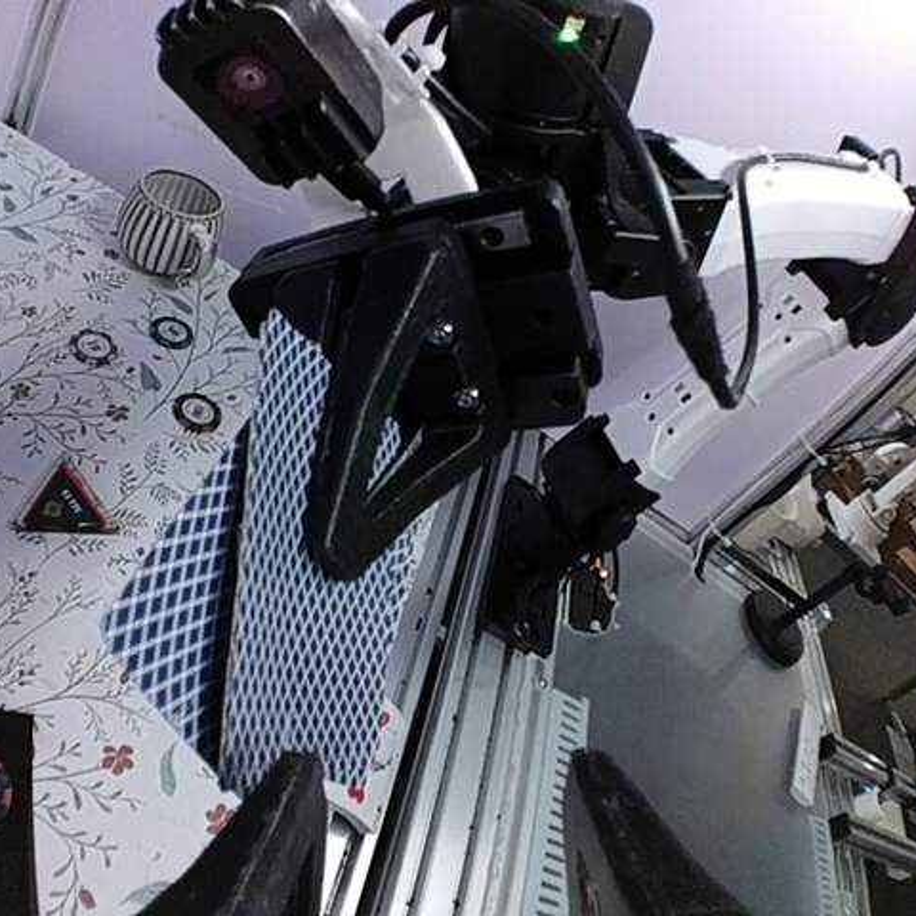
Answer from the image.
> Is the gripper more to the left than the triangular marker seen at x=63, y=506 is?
No.
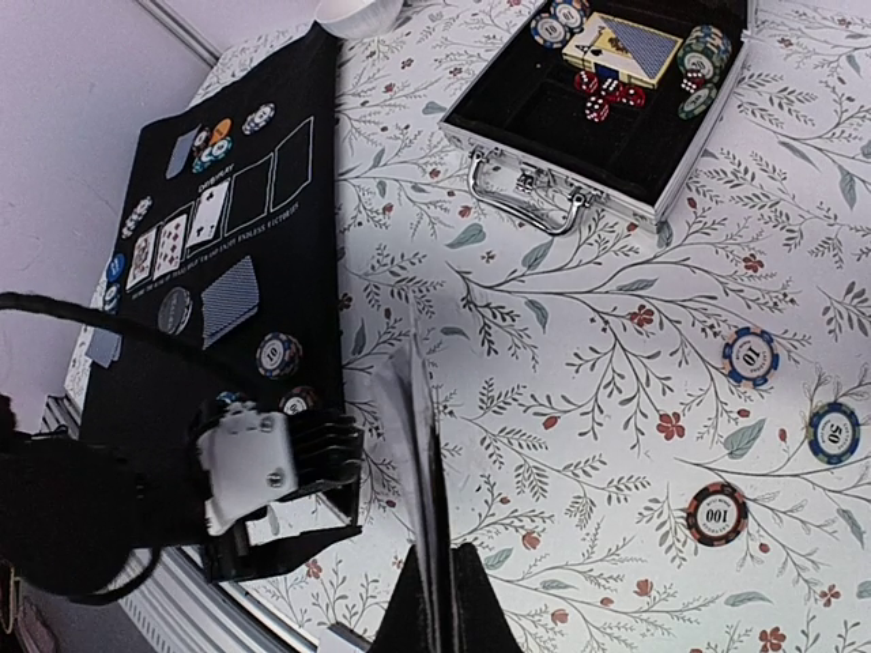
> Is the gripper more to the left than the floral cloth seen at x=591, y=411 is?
Yes.
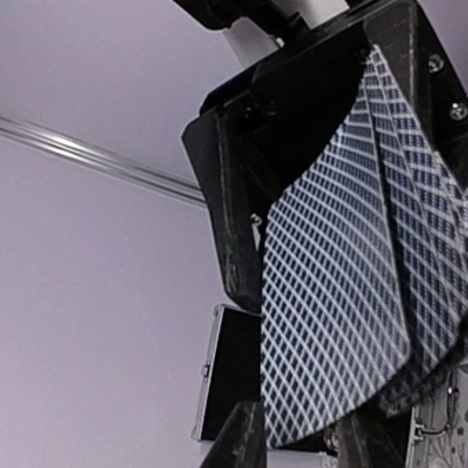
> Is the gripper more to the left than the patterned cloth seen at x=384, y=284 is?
Yes.
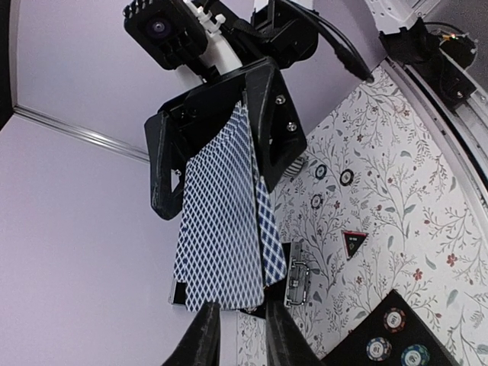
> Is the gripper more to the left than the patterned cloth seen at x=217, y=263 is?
No.
